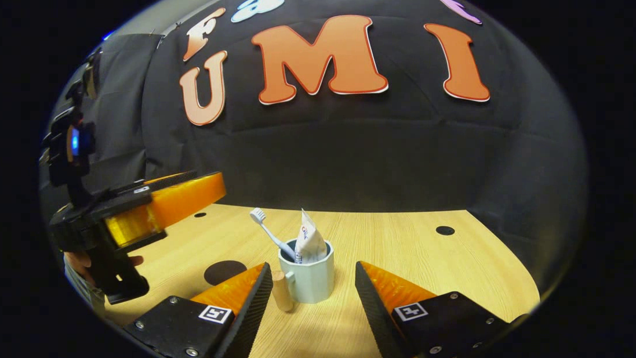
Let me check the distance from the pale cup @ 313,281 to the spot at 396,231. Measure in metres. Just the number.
0.259
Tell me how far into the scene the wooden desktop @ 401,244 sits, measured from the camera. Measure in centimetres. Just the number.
31.7
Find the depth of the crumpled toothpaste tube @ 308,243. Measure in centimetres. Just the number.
17.2
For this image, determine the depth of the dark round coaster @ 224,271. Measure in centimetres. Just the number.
26.1
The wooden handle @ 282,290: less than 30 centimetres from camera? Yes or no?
Yes.
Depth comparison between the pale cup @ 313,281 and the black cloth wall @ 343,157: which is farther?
black cloth wall
